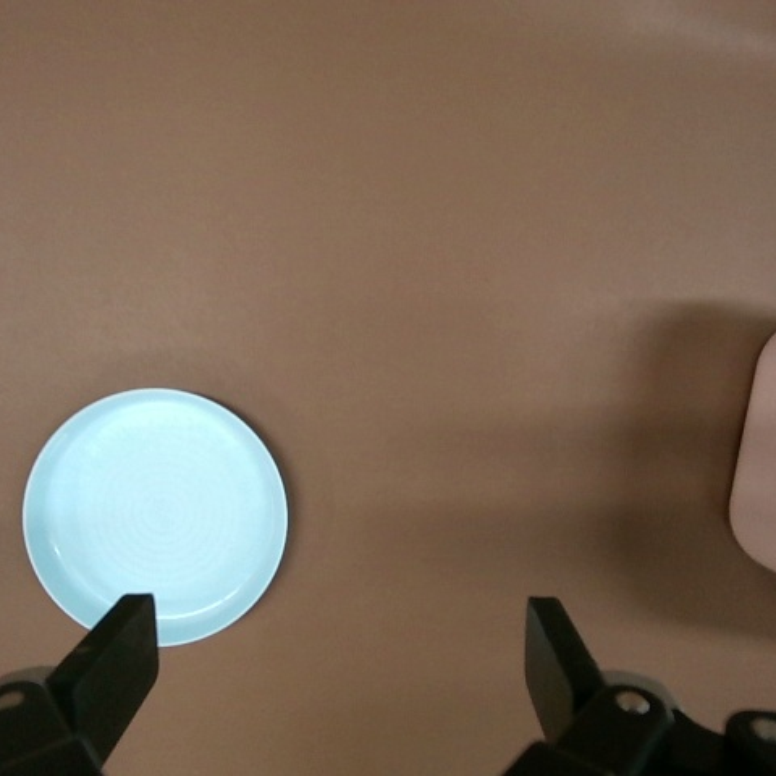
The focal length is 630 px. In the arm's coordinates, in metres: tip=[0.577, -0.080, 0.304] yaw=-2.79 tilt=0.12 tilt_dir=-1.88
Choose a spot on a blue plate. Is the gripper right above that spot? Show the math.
Blue plate: pixel (157, 516)
Where the gripper would land: (337, 480)
Offset right in the image ≈ -0.133 m
Offset up in the image ≈ -0.023 m
Image right, in the arm's axes = (cos(yaw), sin(yaw)) = (cos(-2.79), sin(-2.79)) = (-0.939, -0.344)
Image up, in the arm's axes = (-sin(yaw), cos(yaw)) = (0.344, -0.939)
Move = offset right * image right + offset up * image up = -0.133 * (-0.939, -0.344) + (-0.023) * (0.344, -0.939) = (0.117, 0.067) m
Target = tip + move = (0.577, -0.080) + (0.117, 0.067) = (0.694, -0.013) m
Length of the move = sqrt(0.117^2 + 0.067^2) = 0.135 m
Lined up (within 0.02 m)? 0.135 >= 0.02, so no
